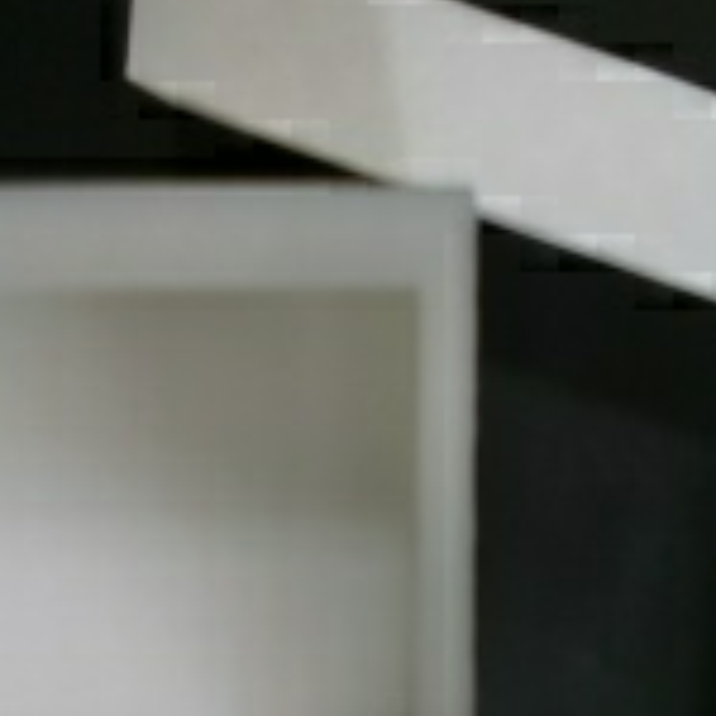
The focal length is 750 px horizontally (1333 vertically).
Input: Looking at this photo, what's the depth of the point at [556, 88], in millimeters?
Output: About 142 millimeters.
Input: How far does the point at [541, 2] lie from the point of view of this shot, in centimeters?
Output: Close to 17 centimeters.
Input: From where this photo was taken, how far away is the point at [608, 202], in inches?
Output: The point at [608, 202] sits about 6 inches away.
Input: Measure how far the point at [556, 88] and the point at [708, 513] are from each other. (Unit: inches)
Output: Around 3 inches.
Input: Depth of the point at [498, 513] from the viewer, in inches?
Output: 7 inches, roughly.
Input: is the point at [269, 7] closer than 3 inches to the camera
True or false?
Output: false
